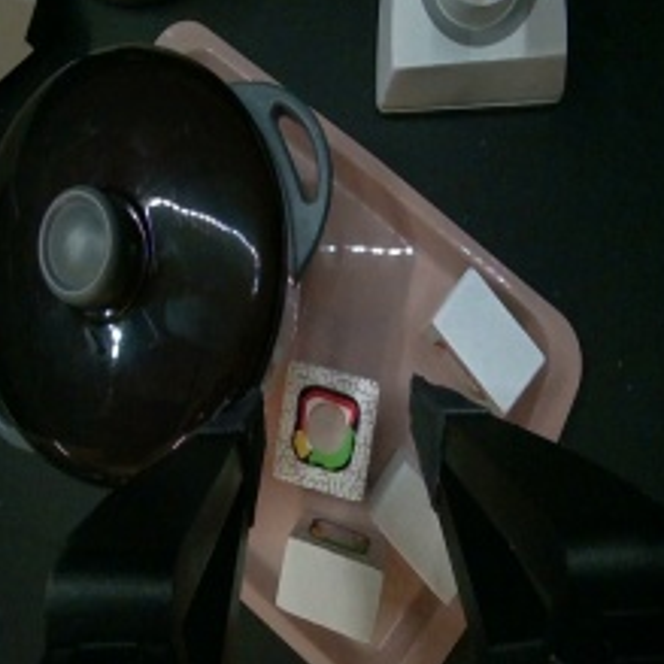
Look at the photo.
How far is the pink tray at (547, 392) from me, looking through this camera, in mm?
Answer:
199 mm
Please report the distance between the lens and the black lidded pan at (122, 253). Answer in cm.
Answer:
13.6 cm
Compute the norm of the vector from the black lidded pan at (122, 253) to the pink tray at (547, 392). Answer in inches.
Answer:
6.6 in
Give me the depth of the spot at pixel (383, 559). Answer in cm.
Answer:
19.9 cm
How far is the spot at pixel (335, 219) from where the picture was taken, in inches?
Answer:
8.6 in
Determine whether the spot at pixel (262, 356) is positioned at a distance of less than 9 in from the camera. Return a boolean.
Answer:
true
